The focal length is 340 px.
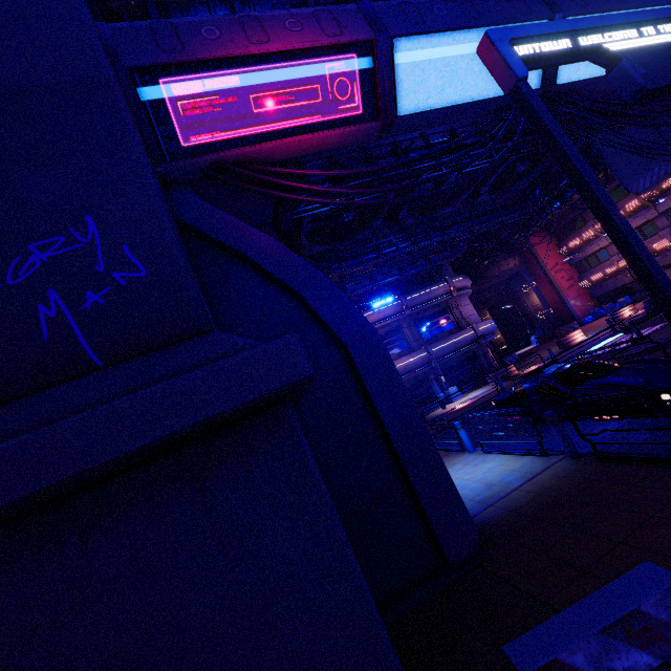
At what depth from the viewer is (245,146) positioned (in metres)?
6.48

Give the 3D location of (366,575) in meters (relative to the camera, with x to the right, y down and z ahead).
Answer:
(0.50, 3.91, 5.47)

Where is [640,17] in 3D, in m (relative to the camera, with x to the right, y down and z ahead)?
(5.42, -5.66, 5.97)

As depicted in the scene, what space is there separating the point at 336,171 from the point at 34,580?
24.1 ft

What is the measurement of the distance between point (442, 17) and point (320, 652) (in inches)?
422

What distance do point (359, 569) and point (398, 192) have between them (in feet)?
61.0

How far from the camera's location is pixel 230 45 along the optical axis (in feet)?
19.2

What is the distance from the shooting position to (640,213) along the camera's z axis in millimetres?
33500

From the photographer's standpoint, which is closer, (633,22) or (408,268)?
(633,22)

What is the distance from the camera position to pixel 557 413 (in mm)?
9430

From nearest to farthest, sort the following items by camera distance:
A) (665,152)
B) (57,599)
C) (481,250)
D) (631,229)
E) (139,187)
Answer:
1. (57,599)
2. (139,187)
3. (631,229)
4. (665,152)
5. (481,250)

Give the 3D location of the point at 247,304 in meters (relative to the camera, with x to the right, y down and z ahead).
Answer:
(-1.69, -0.60, 6.47)

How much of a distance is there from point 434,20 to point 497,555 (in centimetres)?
1037

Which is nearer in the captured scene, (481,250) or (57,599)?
(57,599)

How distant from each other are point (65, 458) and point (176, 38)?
677 centimetres

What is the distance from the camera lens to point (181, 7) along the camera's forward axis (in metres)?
6.24

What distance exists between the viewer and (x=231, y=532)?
2820 millimetres

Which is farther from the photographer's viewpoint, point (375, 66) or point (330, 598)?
point (375, 66)

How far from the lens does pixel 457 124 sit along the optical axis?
15.8m

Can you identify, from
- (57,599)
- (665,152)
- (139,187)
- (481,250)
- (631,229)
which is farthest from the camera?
(481,250)

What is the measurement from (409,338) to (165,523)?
1025 inches

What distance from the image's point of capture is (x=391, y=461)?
6.08 m

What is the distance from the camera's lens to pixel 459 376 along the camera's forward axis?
91.5ft
